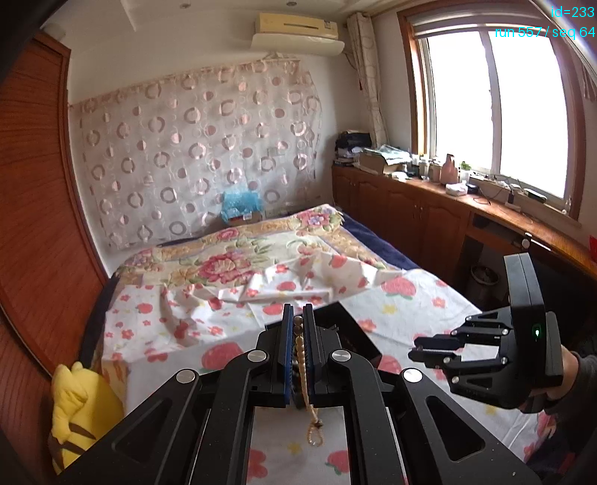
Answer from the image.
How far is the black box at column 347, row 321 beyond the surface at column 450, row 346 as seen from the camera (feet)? 0.5 feet, approximately.
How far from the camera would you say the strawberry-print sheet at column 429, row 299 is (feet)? About 1.4 feet.
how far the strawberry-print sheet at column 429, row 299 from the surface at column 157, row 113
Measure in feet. Best guess: 7.0 feet.
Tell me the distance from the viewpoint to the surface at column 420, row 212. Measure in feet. Around 4.6 feet.
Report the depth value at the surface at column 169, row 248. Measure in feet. I'd say 4.1 feet.
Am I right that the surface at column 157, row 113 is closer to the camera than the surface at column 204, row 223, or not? Yes.
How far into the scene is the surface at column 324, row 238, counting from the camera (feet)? Close to 4.2 feet.
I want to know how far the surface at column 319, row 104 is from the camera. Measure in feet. I'd estimate 6.2 feet.
